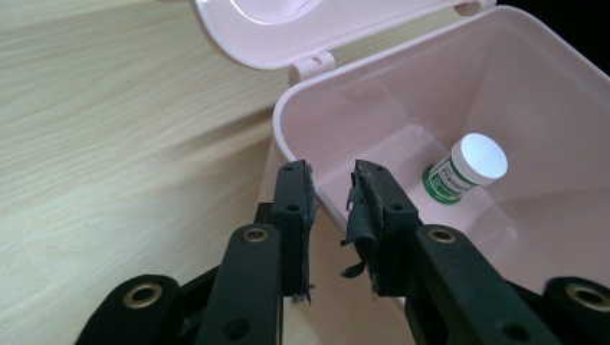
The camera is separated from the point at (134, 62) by 27 cm.
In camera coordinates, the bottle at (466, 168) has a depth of 23 cm.
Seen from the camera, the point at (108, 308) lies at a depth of 5 cm.
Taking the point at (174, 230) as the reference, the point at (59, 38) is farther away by 5 cm.
